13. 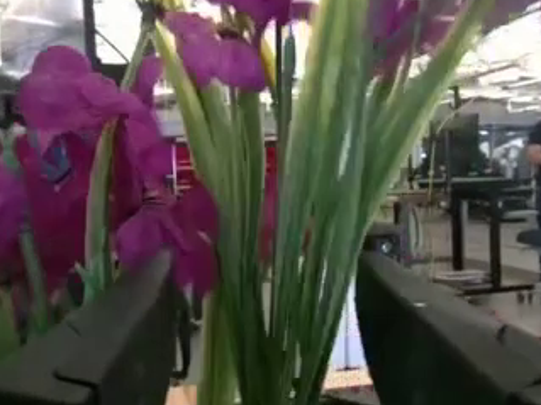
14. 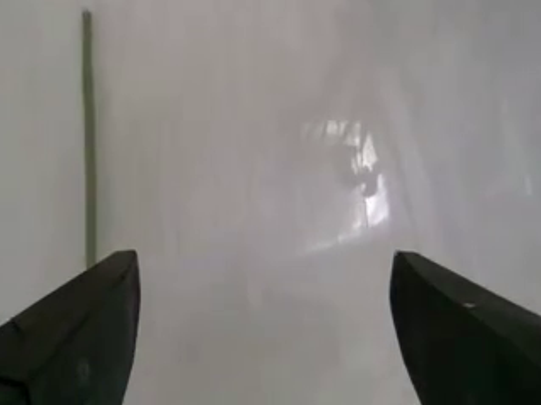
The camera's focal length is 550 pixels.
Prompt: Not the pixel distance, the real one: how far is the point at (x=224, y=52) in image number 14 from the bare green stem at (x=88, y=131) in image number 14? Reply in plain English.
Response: The 3D distance between the point at (x=224, y=52) in image number 14 and the bare green stem at (x=88, y=131) in image number 14 comes to 7.2 cm.

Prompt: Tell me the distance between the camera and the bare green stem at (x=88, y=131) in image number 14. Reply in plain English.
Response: Looking through the camera, the bare green stem at (x=88, y=131) in image number 14 is about 24.0 cm away.

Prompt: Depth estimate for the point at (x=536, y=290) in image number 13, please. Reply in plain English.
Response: The distance between the lens and the point at (x=536, y=290) in image number 13 is 388.8 cm.

